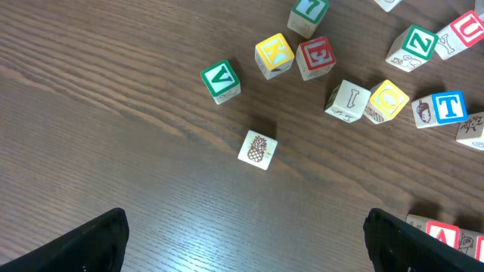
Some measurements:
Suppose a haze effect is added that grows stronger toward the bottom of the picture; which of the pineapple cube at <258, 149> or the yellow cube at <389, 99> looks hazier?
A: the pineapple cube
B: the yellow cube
A: the pineapple cube

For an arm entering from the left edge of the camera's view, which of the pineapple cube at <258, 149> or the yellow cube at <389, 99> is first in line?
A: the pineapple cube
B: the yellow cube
A: the pineapple cube

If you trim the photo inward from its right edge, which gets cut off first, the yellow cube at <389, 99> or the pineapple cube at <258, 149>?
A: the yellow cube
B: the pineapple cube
A: the yellow cube

